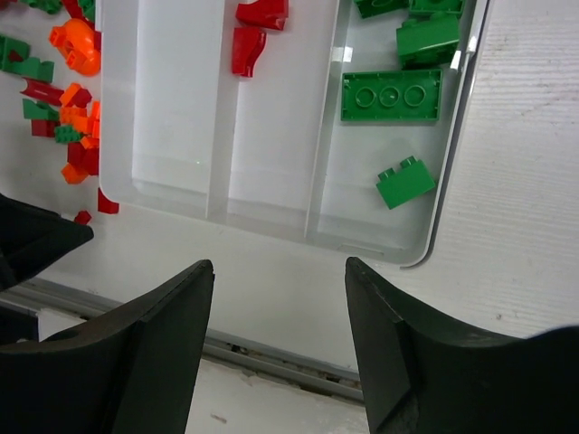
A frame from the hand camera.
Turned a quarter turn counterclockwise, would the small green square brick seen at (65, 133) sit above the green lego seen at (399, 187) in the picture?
no

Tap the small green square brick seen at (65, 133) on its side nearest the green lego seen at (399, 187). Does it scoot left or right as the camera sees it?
left

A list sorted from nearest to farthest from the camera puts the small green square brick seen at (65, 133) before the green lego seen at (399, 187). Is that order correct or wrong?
wrong

